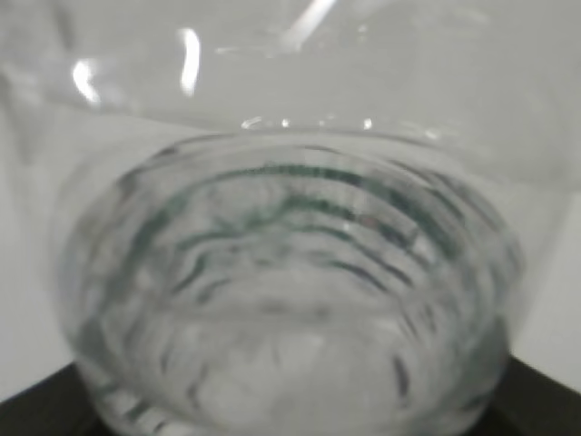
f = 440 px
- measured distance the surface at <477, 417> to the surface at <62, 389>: 6.4cm
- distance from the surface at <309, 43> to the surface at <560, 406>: 30.9cm
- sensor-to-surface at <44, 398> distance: 6.8cm
